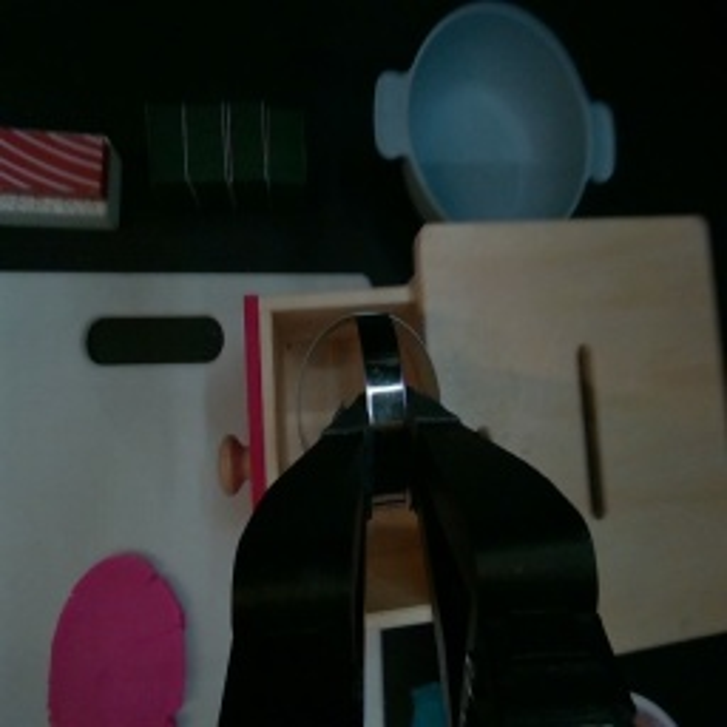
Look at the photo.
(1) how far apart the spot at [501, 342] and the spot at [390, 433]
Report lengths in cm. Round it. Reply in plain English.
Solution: Somewhere around 10 cm.
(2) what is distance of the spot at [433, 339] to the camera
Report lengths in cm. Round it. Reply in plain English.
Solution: 19 cm or so.
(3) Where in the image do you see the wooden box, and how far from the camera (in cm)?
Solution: [569, 336], 20 cm
